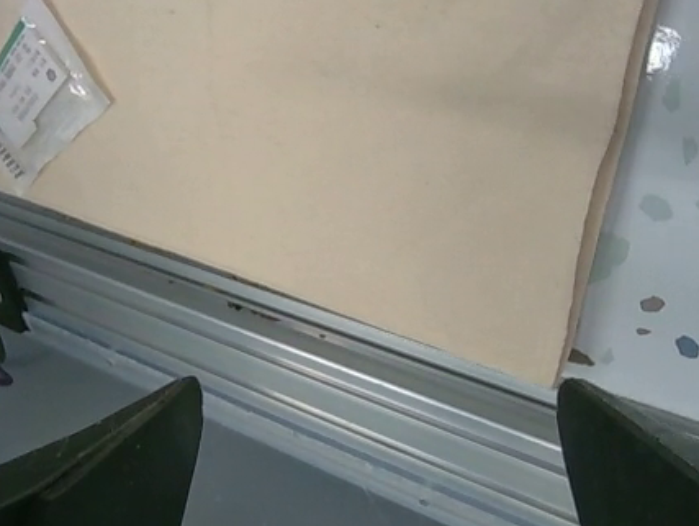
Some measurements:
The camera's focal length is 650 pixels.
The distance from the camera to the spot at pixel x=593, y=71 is 18.8 cm.
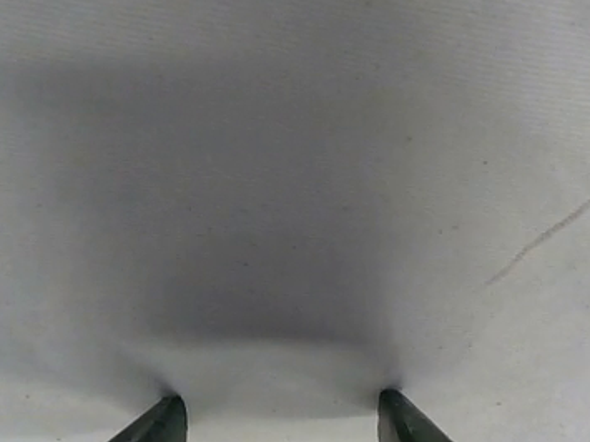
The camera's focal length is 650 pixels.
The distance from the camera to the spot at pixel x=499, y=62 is 8.1 cm.
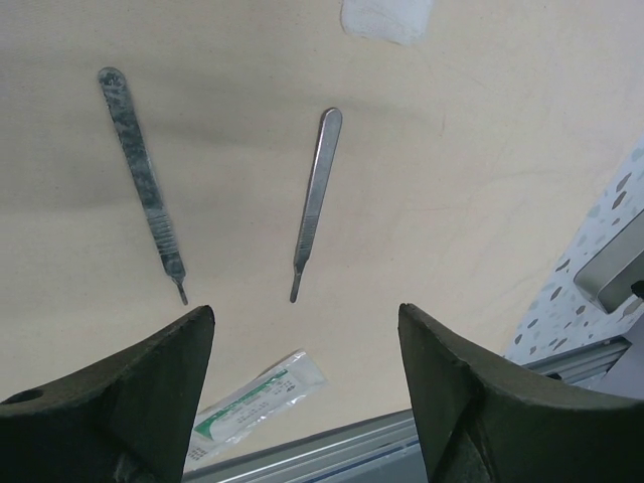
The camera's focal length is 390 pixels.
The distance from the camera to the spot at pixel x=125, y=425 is 8.0 cm.
